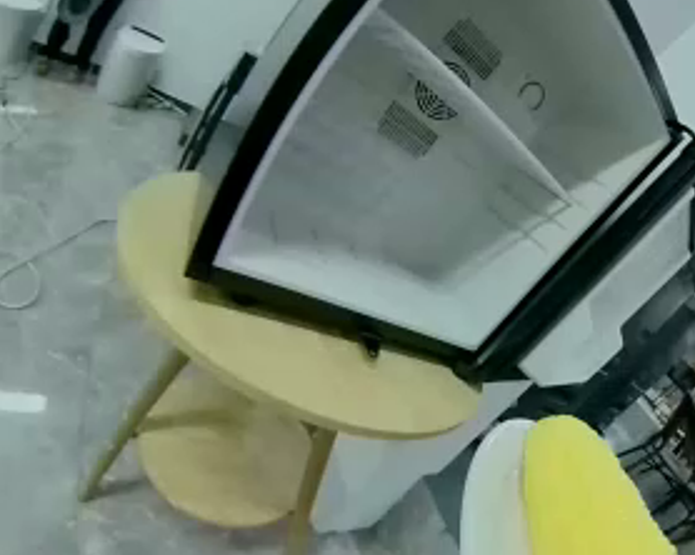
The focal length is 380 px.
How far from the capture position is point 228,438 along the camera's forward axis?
774mm

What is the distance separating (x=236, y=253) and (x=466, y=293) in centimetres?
36.3

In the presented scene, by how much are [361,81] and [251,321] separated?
1.118 feet

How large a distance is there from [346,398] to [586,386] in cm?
120.0

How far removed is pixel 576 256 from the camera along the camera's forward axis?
0.478 metres

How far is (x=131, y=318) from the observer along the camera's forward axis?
1336 mm

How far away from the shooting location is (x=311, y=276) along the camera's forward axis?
452mm

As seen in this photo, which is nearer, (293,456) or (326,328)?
(326,328)

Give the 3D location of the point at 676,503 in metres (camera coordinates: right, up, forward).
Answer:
(1.777, -1.180, 1.284)

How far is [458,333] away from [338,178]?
29.1 centimetres

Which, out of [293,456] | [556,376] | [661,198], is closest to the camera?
[661,198]

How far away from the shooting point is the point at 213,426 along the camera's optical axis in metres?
0.784

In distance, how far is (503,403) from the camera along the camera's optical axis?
817 mm

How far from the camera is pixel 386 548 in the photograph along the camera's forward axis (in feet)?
3.104

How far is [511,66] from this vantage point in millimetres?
537

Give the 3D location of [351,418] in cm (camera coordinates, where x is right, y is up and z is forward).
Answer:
(-0.1, -13.7, 36.4)

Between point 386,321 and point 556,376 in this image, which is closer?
point 386,321

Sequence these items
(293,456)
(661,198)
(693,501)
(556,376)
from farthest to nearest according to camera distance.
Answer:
1. (693,501)
2. (293,456)
3. (556,376)
4. (661,198)

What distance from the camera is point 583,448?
11.7 cm

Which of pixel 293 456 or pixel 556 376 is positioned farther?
pixel 293 456

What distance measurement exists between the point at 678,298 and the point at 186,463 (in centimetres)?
155.7

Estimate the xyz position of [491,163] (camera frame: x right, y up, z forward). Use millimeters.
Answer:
(226, 200, 618)

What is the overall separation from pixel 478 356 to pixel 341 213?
1.011 ft
